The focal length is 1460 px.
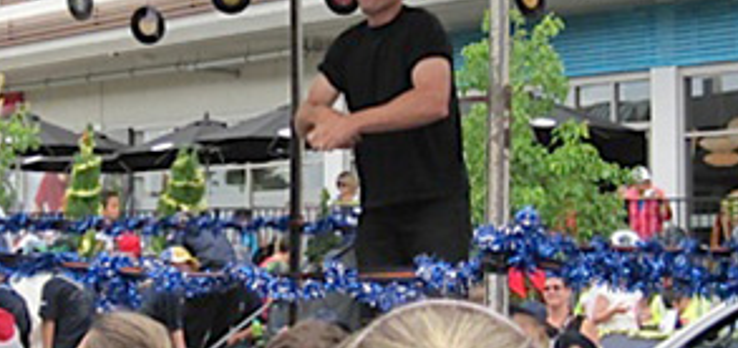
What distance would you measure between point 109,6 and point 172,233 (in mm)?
16985

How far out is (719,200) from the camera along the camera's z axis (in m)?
17.4

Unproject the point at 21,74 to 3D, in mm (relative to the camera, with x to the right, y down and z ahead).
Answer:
(-7098, -2032, 29504)

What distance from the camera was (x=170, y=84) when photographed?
2756cm

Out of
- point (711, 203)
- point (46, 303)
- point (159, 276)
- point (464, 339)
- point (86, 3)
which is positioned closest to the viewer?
point (464, 339)

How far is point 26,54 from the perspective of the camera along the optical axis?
91.4ft

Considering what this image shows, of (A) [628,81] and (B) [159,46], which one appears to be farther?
(B) [159,46]

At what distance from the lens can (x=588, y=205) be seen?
1640 centimetres

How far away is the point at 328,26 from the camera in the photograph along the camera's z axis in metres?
23.2

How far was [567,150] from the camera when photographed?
635 inches

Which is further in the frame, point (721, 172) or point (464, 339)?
point (721, 172)

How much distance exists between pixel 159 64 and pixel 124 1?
194 centimetres

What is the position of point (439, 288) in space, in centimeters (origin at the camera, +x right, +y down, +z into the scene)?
(26, 43, 545)

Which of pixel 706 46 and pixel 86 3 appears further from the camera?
pixel 706 46

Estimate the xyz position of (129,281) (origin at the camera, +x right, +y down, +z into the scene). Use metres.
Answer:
(-1.16, 0.52, 7.01)

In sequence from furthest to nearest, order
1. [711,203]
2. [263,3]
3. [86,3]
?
[263,3]
[711,203]
[86,3]

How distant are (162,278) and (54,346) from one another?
3.61 metres

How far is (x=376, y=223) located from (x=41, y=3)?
75.4 ft

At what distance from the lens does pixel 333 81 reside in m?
5.82

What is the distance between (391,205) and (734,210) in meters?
11.8

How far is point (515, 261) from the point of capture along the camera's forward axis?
5823 millimetres

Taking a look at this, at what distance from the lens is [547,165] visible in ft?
52.7

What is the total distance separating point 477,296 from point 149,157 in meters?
14.9
